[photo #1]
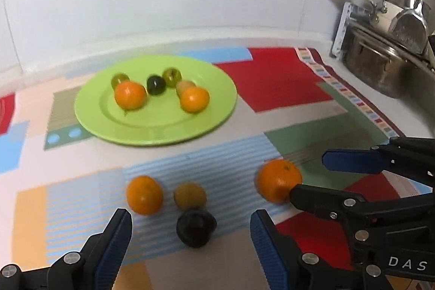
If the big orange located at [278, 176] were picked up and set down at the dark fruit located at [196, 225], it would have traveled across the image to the left.
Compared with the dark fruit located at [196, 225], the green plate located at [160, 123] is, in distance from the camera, farther.
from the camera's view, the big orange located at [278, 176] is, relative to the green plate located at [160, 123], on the right.
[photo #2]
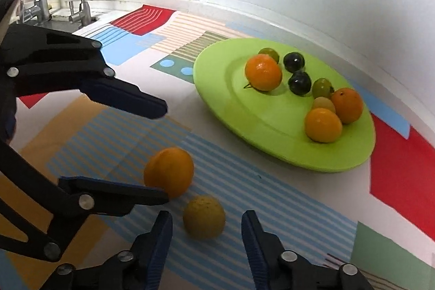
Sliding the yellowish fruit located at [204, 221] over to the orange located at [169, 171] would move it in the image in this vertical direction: up.
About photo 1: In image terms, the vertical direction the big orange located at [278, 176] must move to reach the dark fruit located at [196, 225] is down.
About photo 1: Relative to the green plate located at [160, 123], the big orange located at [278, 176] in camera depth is closer.
